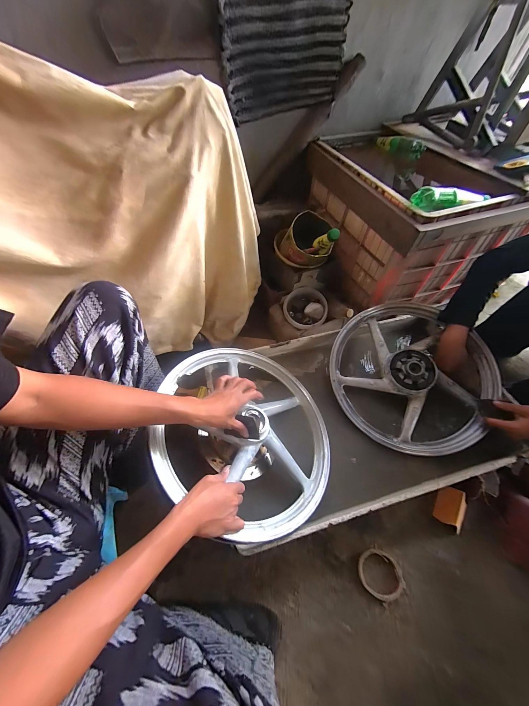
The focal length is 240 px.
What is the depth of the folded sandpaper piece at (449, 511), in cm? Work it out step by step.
Opposite edges: (446, 487), (458, 534)
Physical size ≈ 11.8 cm
Size in pixels = sqrt((458 - 446)^2 + (534 - 487)^2) = 49 px
Depth = focal length * physical size / size in pixels = 240 * 11.8 / 49 = 57.8 cm
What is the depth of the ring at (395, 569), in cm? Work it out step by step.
Opposite edges: (365, 550), (395, 600)
Physical size ≈ 12.6 cm
Size in pixels = sqrt((395 - 365)^2 + (600 - 550)^2) = 58 px
Depth = focal length * physical size / size in pixels = 240 * 12.6 / 58 = 52.1 cm
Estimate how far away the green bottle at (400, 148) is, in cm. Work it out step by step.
Opposite edges: (376, 140), (423, 152)
Physical size ≈ 17.7 cm
Size in pixels = sqrt((423 - 376)^2 + (152 - 140)^2) = 49 px
Depth = focal length * physical size / size in pixels = 240 * 17.7 / 49 = 86.7 cm
